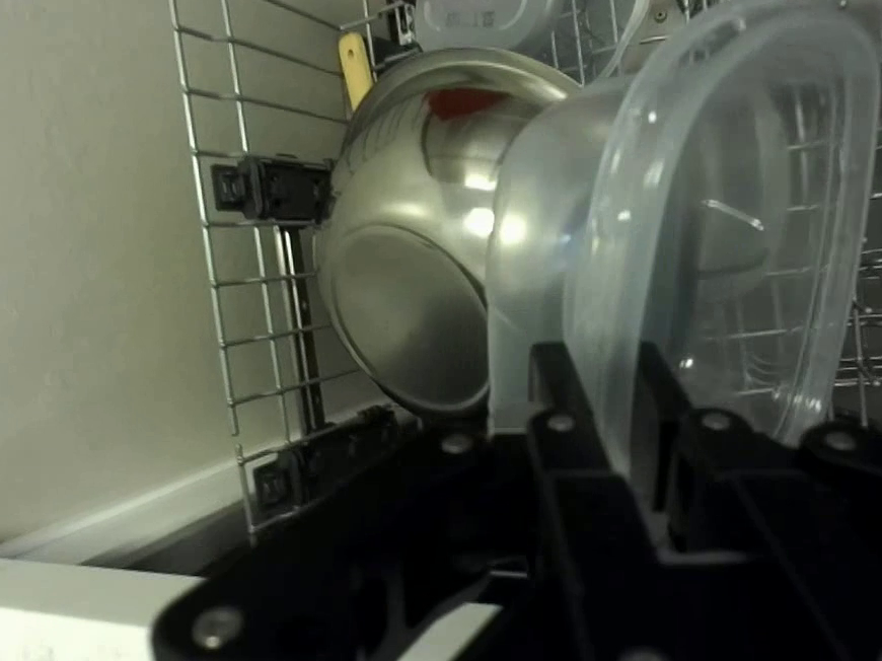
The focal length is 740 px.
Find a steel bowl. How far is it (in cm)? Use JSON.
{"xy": [442, 117], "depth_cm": 44.2}
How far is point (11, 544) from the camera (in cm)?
47.7
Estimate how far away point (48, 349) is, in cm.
51.3
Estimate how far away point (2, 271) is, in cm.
48.7
